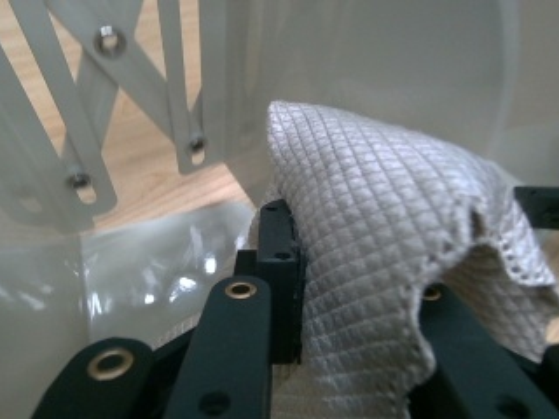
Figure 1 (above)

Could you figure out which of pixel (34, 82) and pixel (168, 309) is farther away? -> pixel (168, 309)
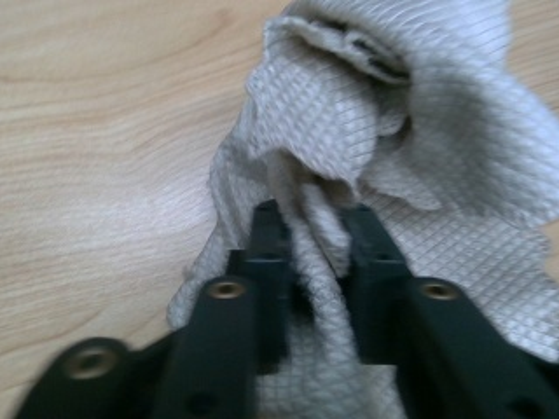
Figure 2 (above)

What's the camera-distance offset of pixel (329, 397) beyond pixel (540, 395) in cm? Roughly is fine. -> 3
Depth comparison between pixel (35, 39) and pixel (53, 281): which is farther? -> pixel (35, 39)
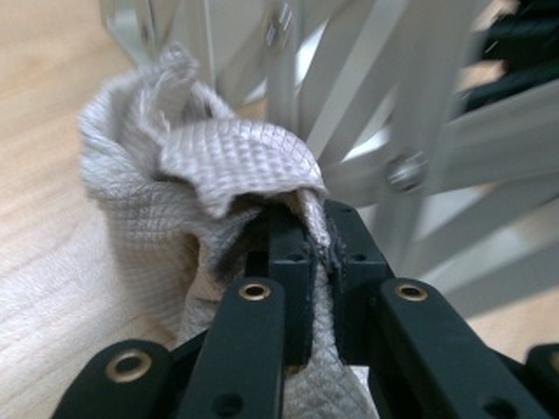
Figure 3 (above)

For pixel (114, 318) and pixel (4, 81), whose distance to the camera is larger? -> pixel (4, 81)
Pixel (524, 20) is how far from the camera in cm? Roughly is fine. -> 21
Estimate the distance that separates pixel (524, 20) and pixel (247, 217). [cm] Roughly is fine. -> 21
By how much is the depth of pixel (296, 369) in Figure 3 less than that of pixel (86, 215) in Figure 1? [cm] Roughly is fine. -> 10
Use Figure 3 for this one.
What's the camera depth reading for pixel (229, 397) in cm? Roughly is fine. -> 5
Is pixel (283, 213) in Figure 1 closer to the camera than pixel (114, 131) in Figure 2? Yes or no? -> yes
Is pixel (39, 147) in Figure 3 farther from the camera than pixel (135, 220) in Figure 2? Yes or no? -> yes
